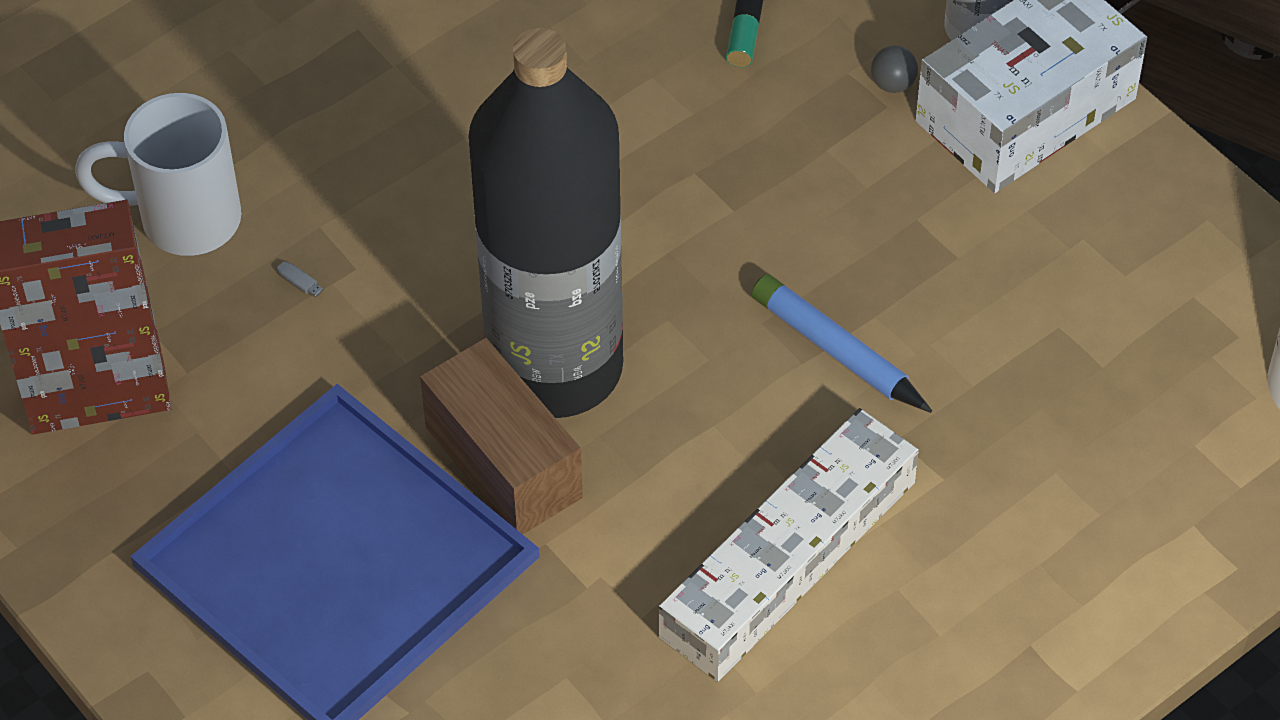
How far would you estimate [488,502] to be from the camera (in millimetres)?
2028

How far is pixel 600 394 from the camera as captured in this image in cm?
206.4

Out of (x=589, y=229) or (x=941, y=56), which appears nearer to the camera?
(x=589, y=229)

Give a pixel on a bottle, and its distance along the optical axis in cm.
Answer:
(550, 227), 190.0 cm

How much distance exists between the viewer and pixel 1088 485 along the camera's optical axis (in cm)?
203.4

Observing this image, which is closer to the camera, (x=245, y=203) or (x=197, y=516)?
(x=197, y=516)

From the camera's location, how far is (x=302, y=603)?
1.985 meters

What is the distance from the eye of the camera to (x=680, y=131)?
2197mm

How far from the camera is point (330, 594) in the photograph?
6.525 feet

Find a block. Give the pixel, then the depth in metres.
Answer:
(502, 436), 1.989 metres

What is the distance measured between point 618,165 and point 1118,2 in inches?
63.46

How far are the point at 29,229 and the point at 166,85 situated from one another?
310 millimetres

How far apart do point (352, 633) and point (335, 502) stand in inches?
3.74

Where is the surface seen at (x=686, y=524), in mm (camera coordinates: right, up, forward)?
(29, -102, 2019)

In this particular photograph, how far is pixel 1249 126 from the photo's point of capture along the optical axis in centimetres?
333.1

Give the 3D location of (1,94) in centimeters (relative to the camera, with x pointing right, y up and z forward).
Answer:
(-43.6, 18.1, 221.9)

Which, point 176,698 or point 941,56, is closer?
point 176,698

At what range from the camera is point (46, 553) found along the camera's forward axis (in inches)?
79.15

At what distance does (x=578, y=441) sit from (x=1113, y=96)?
1.453ft
